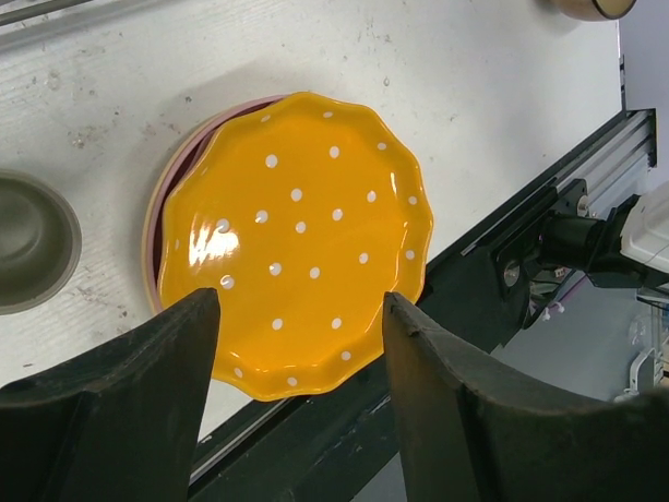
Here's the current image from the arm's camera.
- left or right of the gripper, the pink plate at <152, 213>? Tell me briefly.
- For the pink plate at <152, 213>, it's left.
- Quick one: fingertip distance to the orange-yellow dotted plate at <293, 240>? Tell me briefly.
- I estimate 6.3 inches.
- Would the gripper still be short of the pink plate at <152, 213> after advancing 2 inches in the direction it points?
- yes
